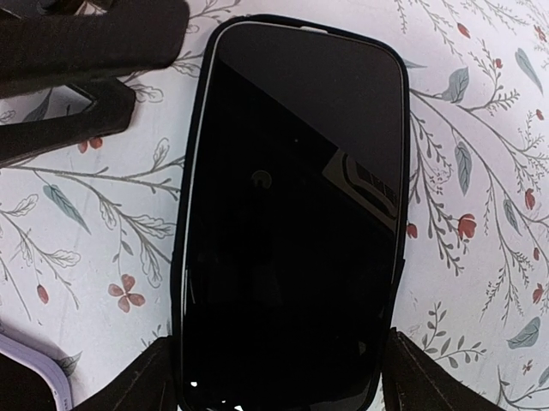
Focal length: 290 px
**Where would the phone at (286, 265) be in the camera's coordinate system (x right, y down, z forward)? Give x, y, z in cm.**
0.4, 2.0, 9.5

